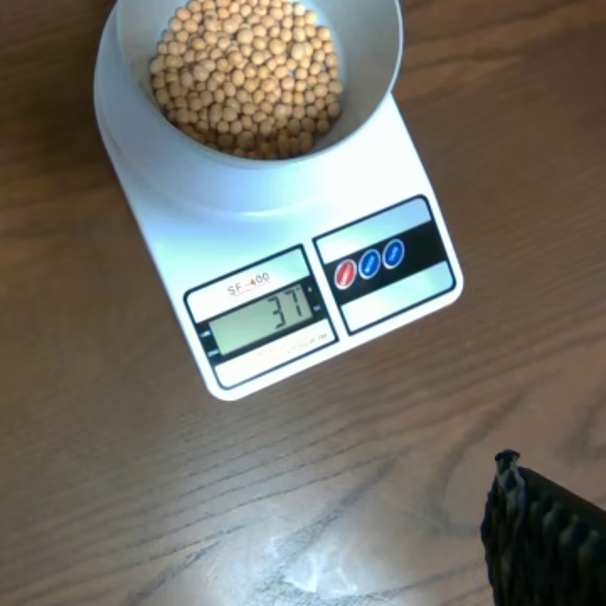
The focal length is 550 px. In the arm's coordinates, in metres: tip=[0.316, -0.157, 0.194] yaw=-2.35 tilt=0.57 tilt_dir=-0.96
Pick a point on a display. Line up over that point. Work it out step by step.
Display: pixel (275, 312)
Spot straight below the gripper: (191, 403)
Offset right in the picture ≈ 0.041 m
Offset up in the picture ≈ 0.049 m
Picture right, in the arm's axes = (cos(yaw), sin(yaw)) = (cos(-2.35), sin(-2.35)) = (-0.703, -0.711)
Picture up, in the arm's axes = (-sin(yaw), cos(yaw)) = (0.711, -0.703)
Move = offset right · picture right + offset up · picture up = 0.041 · (-0.703, -0.711) + 0.049 · (0.711, -0.703) = (0.006, -0.064) m
Goal = tip + move = (0.316, -0.157) + (0.006, -0.064) = (0.322, -0.221) m
Distance to move = √(0.006² + (-0.064)²) = 0.064 m
Lined up before the move (within 0.02 m)? 0.064 ≥ 0.02, so no
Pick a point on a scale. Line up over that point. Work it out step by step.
Scale: pixel (302, 246)
Spot straight below the gripper: (191, 403)
Offset right in the picture ≈ 0.054 m
Offset up in the picture ≈ 0.083 m
Picture right, in the arm's axes = (cos(yaw), sin(yaw)) = (cos(-2.35), sin(-2.35)) = (-0.703, -0.711)
Picture up, in the arm's axes = (-sin(yaw), cos(yaw)) = (0.711, -0.703)
Move = offset right · picture right + offset up · picture up = 0.054 · (-0.703, -0.711) + 0.083 · (0.711, -0.703) = (0.021, -0.097) m
Goal = tip + move = (0.316, -0.157) + (0.021, -0.097) = (0.337, -0.254) m
Distance to move = √(0.021² + (-0.097)²) = 0.099 m
Lined up before the move (within 0.02 m)? 0.099 ≥ 0.02, so no
